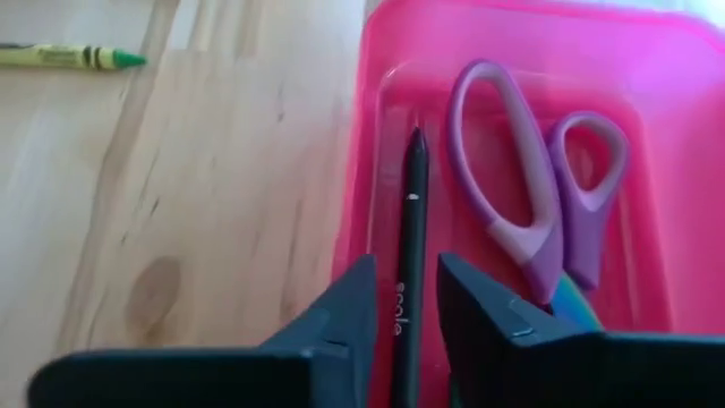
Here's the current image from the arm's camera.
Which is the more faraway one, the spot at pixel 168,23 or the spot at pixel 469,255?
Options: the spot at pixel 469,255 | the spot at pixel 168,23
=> the spot at pixel 168,23
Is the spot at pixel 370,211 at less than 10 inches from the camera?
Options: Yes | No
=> Yes
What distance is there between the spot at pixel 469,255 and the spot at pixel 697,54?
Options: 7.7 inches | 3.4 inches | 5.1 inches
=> 5.1 inches
